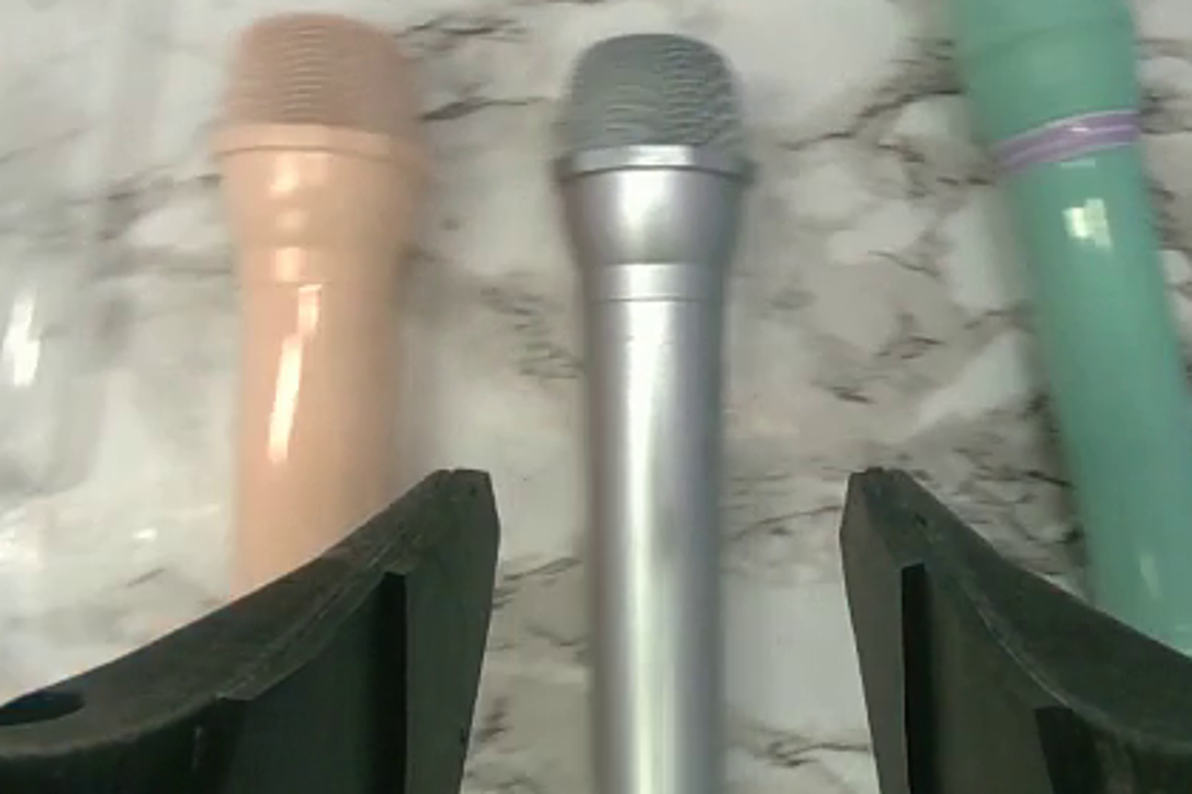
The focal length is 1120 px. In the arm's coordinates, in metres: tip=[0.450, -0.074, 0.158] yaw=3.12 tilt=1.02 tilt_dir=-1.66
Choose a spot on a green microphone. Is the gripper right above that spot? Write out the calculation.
Green microphone: at (1093, 271)
Spot straight below the gripper: (643, 507)
Offset right in the picture ≈ 0.109 m
Offset up in the picture ≈ 0.055 m
Picture right, in the arm's axes = (cos(yaw), sin(yaw)) = (cos(3.12), sin(3.12)) = (-1.000, 0.022)
Picture up, in the arm's axes = (-sin(yaw), cos(yaw)) = (-0.022, -1.000)
Move = offset right × picture right + offset up × picture up = 0.109 × (-1.000, 0.022) + 0.055 × (-0.022, -1.000) = (-0.110, -0.053) m
Target = tip + move = (0.450, -0.074) + (-0.110, -0.053) = (0.340, -0.127) m
Length of the move = √((-0.110)² + (-0.053)²) = 0.122 m
Lined up (within 0.02 m)? 0.122 ≥ 0.02, so no
